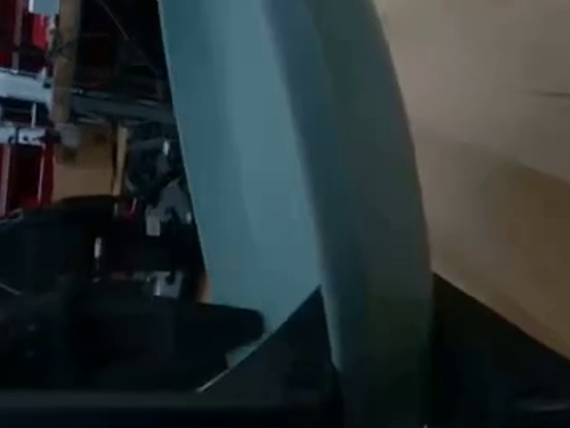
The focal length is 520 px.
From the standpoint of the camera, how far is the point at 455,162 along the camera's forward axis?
18.7cm

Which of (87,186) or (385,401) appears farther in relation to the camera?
(87,186)

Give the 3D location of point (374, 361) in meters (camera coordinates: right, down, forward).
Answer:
(0.012, 0.020, 0.071)

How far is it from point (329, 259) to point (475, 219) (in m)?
0.123

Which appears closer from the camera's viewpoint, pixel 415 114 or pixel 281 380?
pixel 281 380

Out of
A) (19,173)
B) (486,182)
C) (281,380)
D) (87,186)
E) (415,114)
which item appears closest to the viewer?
(281,380)

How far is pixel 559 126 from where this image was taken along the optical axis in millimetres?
145

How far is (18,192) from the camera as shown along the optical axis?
3.576m

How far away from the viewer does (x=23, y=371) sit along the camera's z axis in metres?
0.196

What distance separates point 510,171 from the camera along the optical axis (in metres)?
0.162

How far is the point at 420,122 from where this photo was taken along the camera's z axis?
0.211 metres

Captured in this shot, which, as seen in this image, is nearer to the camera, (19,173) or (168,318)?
(168,318)

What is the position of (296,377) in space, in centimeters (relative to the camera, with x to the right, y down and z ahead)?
(0.2, 2.0, 6.3)

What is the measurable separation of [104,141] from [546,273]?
249.3 cm

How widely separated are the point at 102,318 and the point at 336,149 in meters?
0.170

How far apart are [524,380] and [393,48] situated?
0.661ft

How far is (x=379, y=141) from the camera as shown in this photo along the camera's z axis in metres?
0.070

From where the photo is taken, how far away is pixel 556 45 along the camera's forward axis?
149 millimetres

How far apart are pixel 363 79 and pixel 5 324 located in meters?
0.183

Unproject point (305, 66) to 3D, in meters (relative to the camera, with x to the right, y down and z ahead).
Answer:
(0.003, -0.019, 0.066)

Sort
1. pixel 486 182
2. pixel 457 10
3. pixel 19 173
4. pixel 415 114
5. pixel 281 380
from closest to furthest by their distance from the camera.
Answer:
pixel 281 380 → pixel 486 182 → pixel 457 10 → pixel 415 114 → pixel 19 173

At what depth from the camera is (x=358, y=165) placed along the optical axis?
0.221 feet
